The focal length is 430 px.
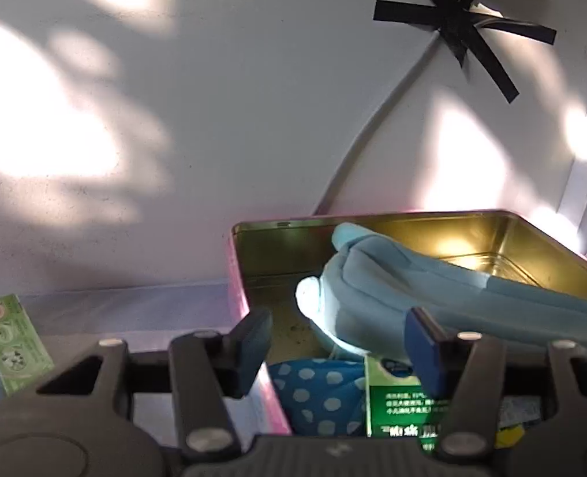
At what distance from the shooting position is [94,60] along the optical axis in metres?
0.25

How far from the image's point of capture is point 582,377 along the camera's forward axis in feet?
0.25

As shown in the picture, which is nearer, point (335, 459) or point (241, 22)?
point (335, 459)

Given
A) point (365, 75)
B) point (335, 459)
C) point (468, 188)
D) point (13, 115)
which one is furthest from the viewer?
point (468, 188)

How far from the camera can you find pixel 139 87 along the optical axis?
268 millimetres

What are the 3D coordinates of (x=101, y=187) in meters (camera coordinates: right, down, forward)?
(-0.142, -0.035, 0.294)

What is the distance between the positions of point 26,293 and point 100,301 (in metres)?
0.07

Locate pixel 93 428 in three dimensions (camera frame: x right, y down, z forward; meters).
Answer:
(-0.034, 0.032, 0.062)

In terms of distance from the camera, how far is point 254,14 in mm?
265

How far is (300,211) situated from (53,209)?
0.20 meters

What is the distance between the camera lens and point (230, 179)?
1.058ft

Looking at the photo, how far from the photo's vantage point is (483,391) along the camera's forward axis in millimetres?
73

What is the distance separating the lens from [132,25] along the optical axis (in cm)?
24.5

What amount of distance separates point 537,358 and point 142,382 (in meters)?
0.09

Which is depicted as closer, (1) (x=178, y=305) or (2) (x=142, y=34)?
(2) (x=142, y=34)

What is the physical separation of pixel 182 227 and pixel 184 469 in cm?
28.4

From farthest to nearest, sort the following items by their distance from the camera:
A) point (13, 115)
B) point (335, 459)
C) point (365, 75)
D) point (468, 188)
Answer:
1. point (468, 188)
2. point (365, 75)
3. point (13, 115)
4. point (335, 459)

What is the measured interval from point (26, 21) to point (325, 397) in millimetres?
301

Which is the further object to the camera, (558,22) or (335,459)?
(558,22)

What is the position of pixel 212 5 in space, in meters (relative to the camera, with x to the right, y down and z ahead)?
(-0.057, -0.153, 0.254)

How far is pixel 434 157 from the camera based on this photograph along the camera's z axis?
370 mm

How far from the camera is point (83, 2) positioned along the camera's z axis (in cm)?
22.5

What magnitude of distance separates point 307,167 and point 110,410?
28.6 centimetres
